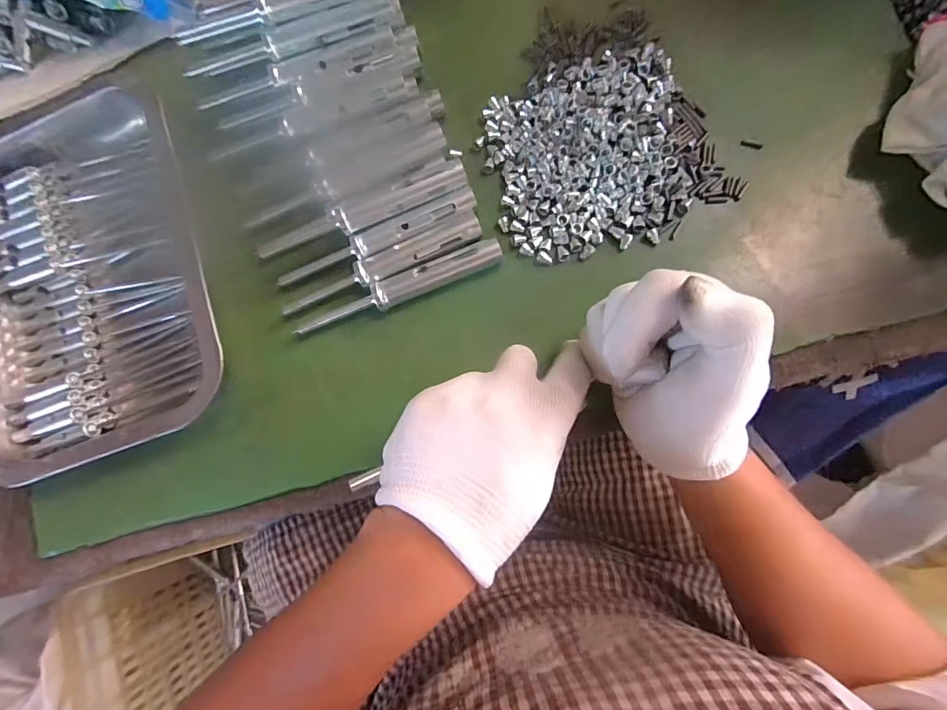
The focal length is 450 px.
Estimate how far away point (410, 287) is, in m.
0.284
